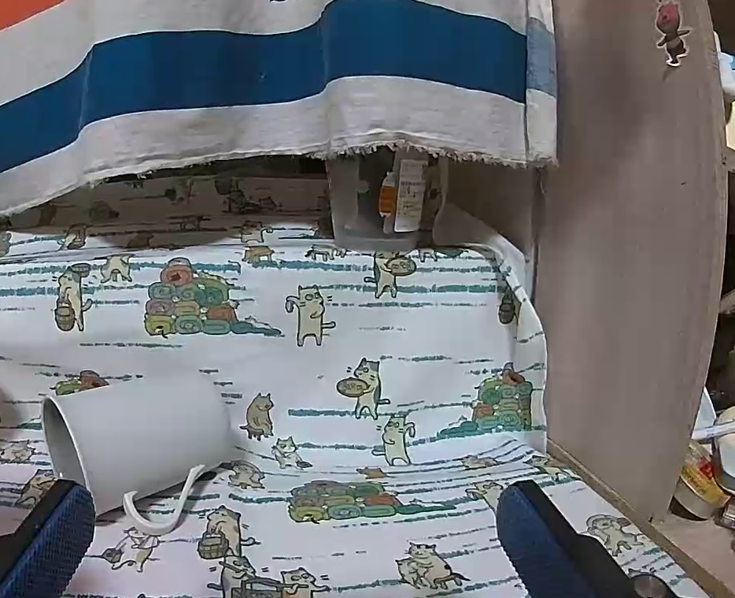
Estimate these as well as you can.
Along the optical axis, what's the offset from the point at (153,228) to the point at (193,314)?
-3.1 inches

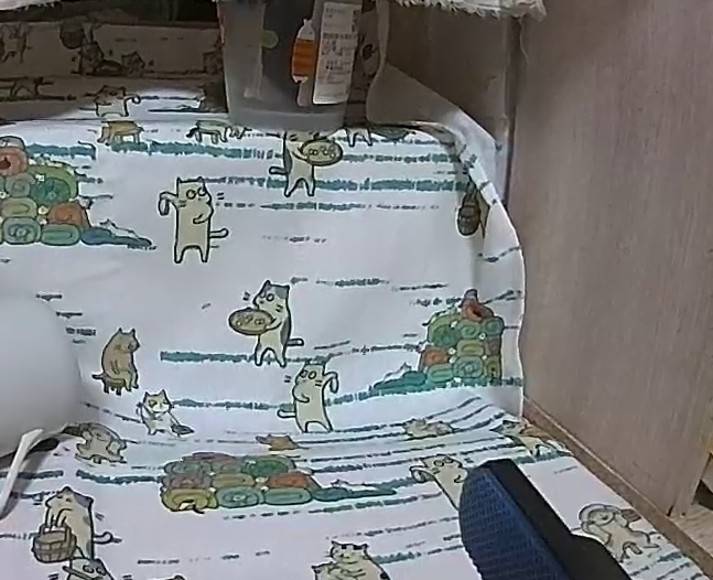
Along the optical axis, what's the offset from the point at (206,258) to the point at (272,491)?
-3.4 inches

